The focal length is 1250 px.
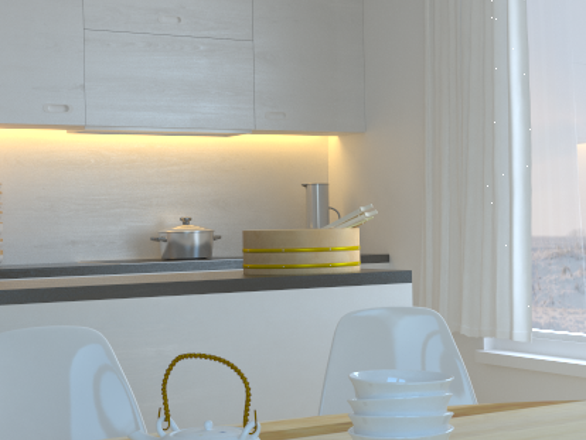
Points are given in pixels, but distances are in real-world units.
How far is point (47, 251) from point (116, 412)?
3.25 meters

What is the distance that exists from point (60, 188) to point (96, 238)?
285mm

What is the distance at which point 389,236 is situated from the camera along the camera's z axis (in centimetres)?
601

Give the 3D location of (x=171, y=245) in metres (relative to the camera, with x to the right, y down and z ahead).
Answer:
(-0.55, 0.12, 5.89)

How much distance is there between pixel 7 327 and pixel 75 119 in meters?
2.28

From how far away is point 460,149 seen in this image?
5318mm

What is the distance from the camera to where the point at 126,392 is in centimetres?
273

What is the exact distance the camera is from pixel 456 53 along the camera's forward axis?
17.6 feet

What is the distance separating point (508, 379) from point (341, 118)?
5.39 feet

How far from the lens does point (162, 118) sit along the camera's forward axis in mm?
5715

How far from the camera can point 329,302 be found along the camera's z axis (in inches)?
150

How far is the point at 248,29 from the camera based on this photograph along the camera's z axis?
591 cm

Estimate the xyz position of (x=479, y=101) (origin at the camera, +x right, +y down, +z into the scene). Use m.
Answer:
(0.78, -0.50, 5.20)

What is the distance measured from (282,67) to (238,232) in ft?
2.88

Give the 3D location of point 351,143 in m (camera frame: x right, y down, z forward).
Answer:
(0.30, -0.39, 6.32)

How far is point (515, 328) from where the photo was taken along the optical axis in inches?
196

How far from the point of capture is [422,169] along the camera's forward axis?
222 inches
